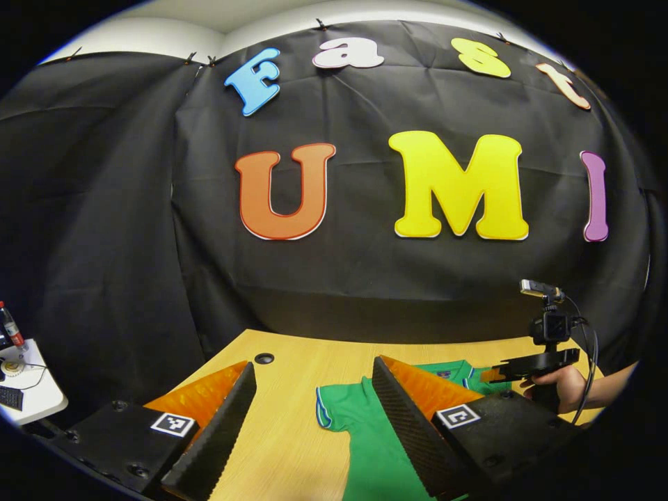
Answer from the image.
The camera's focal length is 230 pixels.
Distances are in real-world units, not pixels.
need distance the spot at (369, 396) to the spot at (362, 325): 216 mm.
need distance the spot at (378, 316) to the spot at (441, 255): 213 mm.
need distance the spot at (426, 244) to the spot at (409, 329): 233 mm.
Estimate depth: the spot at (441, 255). 431 mm.
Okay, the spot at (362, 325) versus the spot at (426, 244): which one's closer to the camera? The spot at (426, 244).
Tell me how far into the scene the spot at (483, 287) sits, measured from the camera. 417 mm.
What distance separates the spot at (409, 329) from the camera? 483 mm.
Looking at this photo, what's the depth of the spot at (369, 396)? 311 mm.
